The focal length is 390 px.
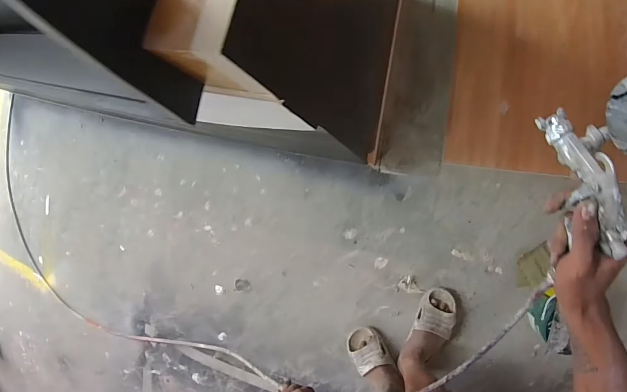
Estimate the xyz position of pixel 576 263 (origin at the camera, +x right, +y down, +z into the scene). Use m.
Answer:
(0.215, 0.068, 0.275)

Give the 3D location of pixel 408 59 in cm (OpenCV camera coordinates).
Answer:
(28.8, -42.0, 112.6)

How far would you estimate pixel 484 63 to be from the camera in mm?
1041

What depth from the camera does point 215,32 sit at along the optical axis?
0.250m

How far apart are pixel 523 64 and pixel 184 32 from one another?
3.512 feet

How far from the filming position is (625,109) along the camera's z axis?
214mm

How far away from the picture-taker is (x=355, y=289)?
1.155 meters

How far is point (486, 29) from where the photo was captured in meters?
1.033

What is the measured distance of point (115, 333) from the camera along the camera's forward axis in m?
1.359

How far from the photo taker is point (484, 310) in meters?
1.068

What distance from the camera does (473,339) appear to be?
105.3 cm

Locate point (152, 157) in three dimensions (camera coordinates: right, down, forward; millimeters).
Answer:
(-584, -113, 1327)

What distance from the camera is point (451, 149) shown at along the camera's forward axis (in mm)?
1091
